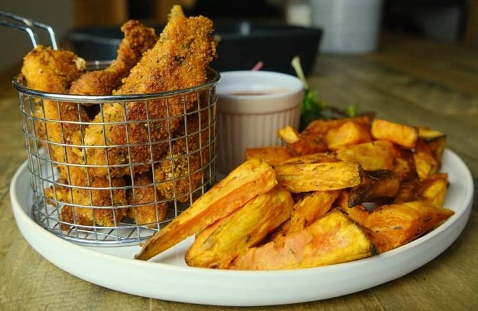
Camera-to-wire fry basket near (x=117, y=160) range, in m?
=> 0.369 m.
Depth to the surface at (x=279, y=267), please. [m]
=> 0.326 m.
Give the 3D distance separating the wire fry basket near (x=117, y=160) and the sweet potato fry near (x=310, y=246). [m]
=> 0.109 m.
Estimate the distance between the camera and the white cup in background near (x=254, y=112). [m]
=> 0.468 m.
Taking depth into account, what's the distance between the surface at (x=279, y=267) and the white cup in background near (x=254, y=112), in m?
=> 0.162 m.
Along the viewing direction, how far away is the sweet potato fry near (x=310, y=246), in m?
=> 0.330 m.
